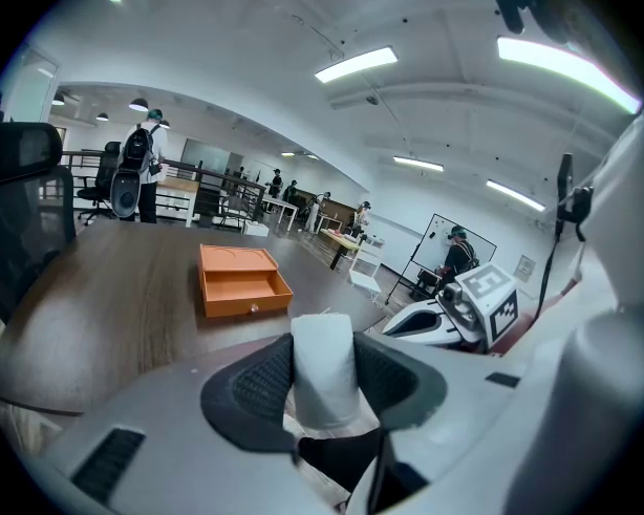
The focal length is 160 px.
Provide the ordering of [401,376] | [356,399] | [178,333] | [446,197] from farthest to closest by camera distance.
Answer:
[446,197] > [178,333] > [356,399] > [401,376]

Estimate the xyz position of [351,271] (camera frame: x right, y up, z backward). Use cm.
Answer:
(40.8, -18.6, -213.7)

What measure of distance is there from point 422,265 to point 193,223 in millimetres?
4167

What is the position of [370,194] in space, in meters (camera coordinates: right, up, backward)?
(1.689, 2.175, -5.148)

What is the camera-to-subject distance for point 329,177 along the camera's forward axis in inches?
213.80

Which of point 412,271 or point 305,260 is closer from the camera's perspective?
point 305,260

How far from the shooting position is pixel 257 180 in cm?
501.1

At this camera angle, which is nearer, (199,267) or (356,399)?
(356,399)

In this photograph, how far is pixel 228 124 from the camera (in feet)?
12.073

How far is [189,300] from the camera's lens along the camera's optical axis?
0.338 metres

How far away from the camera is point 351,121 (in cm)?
323.6

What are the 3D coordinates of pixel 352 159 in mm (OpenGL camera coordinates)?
(918, 2864, -4184)

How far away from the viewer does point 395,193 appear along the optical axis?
4.636 metres

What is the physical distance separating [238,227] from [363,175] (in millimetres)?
4076

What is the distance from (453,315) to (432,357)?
6.51 inches

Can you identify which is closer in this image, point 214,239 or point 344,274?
point 214,239

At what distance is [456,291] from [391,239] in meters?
5.035

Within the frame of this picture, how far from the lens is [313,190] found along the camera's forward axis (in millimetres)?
5547

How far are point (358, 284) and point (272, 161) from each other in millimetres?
5328

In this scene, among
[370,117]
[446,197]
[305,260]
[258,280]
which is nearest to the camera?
[258,280]

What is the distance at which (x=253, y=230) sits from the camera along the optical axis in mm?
2617

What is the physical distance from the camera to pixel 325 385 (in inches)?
3.62

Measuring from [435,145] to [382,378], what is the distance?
176.73 inches
